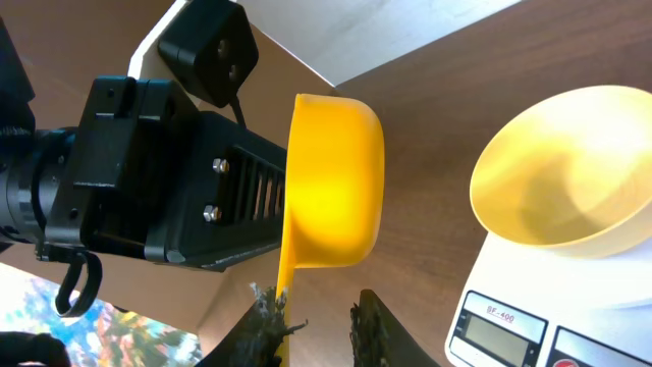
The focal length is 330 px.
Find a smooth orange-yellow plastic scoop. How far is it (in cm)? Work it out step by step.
Position in the image: (336, 147)
Edges: (285, 208), (380, 216)
Span in pixels = √((380 - 285)² + (216 - 208)²) = 95 px
Physical span ≈ 3.0 cm
Depth = focal length · physical span / span in pixels = 330 · 3.0 / 95 = 10.4 cm
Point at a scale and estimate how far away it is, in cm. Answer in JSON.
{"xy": [553, 311], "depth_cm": 22.6}
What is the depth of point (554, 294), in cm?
22.7
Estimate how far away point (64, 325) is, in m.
1.731
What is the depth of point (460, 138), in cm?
43.6
